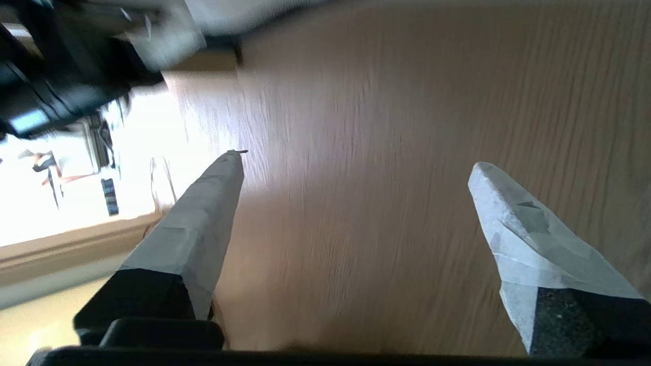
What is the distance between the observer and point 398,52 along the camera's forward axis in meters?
0.35

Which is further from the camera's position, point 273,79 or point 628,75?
point 273,79

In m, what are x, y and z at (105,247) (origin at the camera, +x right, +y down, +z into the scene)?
(-0.879, 0.254, 1.272)

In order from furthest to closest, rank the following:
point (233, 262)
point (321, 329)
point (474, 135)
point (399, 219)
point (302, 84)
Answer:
1. point (233, 262)
2. point (321, 329)
3. point (302, 84)
4. point (399, 219)
5. point (474, 135)

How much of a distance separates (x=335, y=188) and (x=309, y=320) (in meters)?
0.30

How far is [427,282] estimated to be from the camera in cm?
38.4

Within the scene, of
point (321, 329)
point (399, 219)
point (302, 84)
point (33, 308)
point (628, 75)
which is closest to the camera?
point (628, 75)

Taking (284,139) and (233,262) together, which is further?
(233,262)

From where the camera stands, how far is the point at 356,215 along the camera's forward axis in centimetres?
45.8

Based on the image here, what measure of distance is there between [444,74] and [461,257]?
0.611 ft

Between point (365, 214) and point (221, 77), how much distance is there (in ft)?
1.58

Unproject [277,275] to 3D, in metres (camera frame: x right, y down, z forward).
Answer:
(-0.109, 0.200, 0.707)

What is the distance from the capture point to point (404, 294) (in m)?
0.42

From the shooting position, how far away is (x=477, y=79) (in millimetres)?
288

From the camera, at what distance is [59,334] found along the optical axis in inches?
44.58

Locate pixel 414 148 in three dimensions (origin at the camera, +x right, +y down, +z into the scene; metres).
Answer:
(0.094, -0.039, 0.358)

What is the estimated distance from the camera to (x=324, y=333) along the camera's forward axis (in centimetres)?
60.7

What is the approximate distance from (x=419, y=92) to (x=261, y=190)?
42.7 centimetres

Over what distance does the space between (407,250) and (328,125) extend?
7.97 inches

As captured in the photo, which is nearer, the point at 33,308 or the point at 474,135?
the point at 474,135

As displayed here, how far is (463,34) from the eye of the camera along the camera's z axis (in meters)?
0.29

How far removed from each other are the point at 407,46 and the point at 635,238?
9.83 inches

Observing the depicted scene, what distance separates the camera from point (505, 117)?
27.8cm
